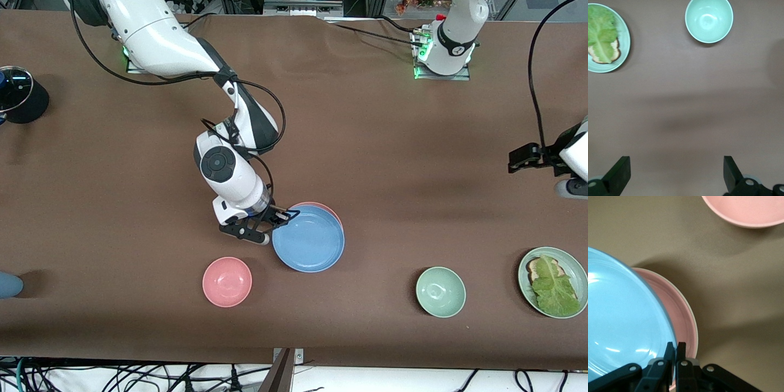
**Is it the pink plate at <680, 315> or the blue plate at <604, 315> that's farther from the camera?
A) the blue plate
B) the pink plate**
B)

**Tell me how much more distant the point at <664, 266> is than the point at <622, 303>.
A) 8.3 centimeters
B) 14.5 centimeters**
A)

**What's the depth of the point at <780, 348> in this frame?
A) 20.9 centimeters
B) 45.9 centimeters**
A)

